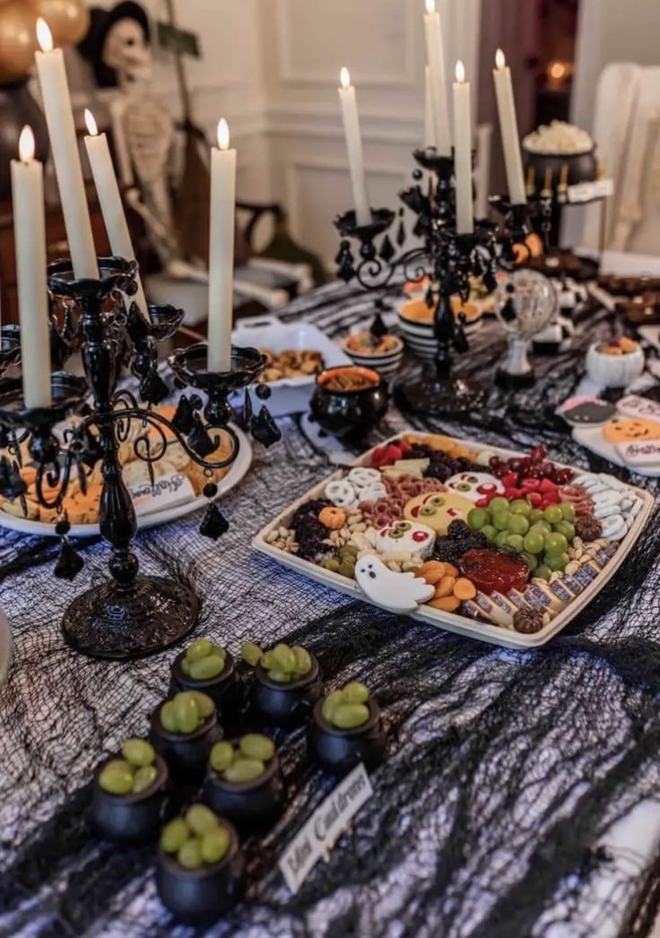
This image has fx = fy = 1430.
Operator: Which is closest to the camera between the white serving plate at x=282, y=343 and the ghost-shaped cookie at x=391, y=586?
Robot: The ghost-shaped cookie.
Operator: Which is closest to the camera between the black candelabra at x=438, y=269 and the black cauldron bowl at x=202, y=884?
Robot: The black cauldron bowl.
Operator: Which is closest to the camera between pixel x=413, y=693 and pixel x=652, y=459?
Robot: Pixel x=413, y=693.
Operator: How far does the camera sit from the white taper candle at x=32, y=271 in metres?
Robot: 1.003 m.
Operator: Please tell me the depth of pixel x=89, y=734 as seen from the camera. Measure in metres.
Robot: 1.127 m.
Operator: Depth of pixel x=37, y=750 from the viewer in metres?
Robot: 1.116 m.
